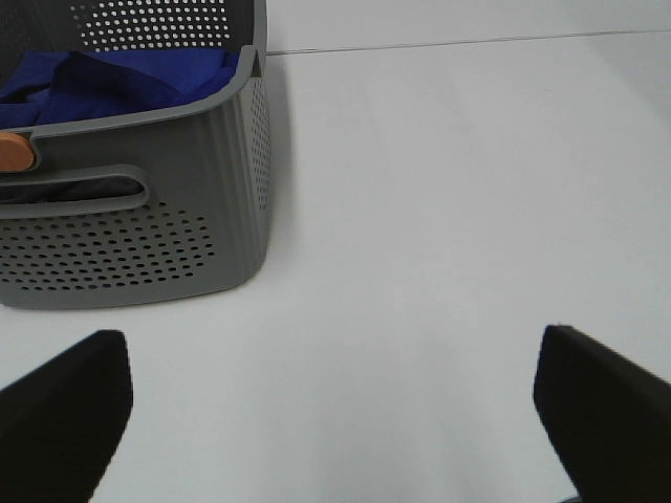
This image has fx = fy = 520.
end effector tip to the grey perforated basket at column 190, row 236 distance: 0.274 m
